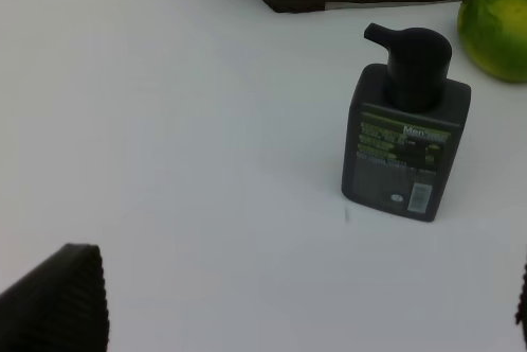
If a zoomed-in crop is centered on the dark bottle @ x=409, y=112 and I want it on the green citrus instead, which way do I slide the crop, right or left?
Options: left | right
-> right
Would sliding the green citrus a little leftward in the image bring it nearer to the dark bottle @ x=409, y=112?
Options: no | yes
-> yes
